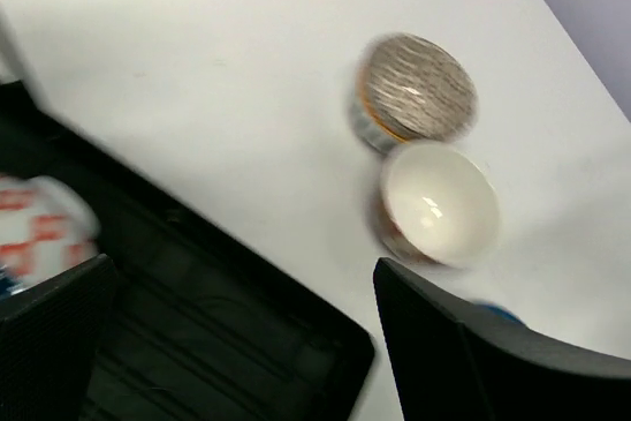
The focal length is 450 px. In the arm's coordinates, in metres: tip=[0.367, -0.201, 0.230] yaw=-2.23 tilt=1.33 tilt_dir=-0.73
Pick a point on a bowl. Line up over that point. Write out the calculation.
Bowl: at (438, 209)
Where the gripper would land: (180, 347)
Error right in the image ~ 0.245 m
Error up in the image ~ 0.146 m
Image right, in the arm's axes = (cos(yaw), sin(yaw)) = (cos(-2.23), sin(-2.23)) = (-0.612, -0.790)
Image up, in the arm's axes = (-sin(yaw), cos(yaw)) = (0.790, -0.612)
Move = error right * image right + error up * image up = 0.245 * (-0.612, -0.790) + 0.146 * (0.790, -0.612) = (-0.035, -0.283) m
Target = tip + move = (0.367, -0.201) + (-0.035, -0.283) = (0.332, -0.484) m
Length of the move = sqrt((-0.035)**2 + (-0.283)**2) = 0.285 m
Already lined up (within 0.02 m)? 0.285 >= 0.02, so no
